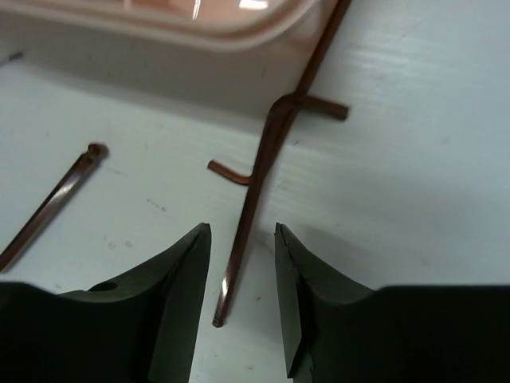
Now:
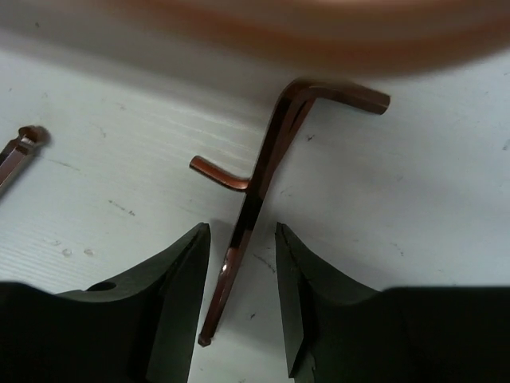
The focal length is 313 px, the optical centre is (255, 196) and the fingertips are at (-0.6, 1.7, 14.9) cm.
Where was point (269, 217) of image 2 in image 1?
[267, 207]
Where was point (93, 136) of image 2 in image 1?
[139, 149]
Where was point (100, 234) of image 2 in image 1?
[138, 228]
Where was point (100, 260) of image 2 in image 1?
[137, 251]
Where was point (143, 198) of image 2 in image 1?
[172, 196]
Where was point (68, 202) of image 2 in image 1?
[117, 202]
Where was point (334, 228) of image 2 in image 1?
[319, 214]
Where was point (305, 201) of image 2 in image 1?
[295, 192]
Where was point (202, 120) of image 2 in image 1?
[217, 133]
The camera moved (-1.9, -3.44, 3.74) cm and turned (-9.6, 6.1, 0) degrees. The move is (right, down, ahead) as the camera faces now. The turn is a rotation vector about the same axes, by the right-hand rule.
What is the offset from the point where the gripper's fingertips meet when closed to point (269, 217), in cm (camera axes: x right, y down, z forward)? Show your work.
Same point in image 1: (267, 207)
Lens distortion: small
Corrected for the turn = (267, 207) rotated by (9.6, -6.1, 0) degrees = (234, 154)
Parallax in y = 154 - 217 = -63 px
Pixels from centre = 154 - 196 = -42 px
Depth = (focal length × move down - pixels from centre × move ahead) / parallax = (313 × (-3.44) - (-42) × 3.74) / (-63) = (-1076.72 - (-157.08)) / (-63) = -919.64 / (-63) = 14.6 cm
Right of the camera = (x - centre x) × depth / focal length = (269 - 255) × 14.6 / 313 = 0.7 cm
Down from the camera = (y - centre y) × depth / focal length = (217 - 196) × 14.6 / 313 = 1.0 cm
Offset = (right, down, depth) - fingertips = (0.7, 1.0, 14.6) - (-0.6, 1.7, 14.9) = (1.3, -0.7, -0.3) cm
Between the fingers? yes
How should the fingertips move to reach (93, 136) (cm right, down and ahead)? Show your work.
Same point in image 1: (139, 149)
Lens distortion: small
Corrected for the turn = (139, 149) rotated by (9.6, -6.1, 0) degrees = (93, 90)
Parallax in y = 90 - 136 = -46 px
Pixels from centre = 90 - 196 = -106 px
Depth = (focal length × move down - pixels from centre × move ahead) / parallax = (313 × (-3.44) - (-106) × 3.74) / (-46) = (-1076.72 - (-396.44)) / (-46) = -680.28 / (-46) = 14.8 cm
Right of the camera = (x - centre x) × depth / focal length = (93 - 255) × 14.8 / 313 = -7.7 cm
Down from the camera = (y - centre y) × depth / focal length = (136 - 196) × 14.8 / 313 = -2.8 cm
Offset = (right, down, depth) - fingertips = (-7.7, -2.8, 14.8) - (-0.6, 1.7, 14.9) = (-7.1, -4.5, -0.1) cm
Between the fingers? no
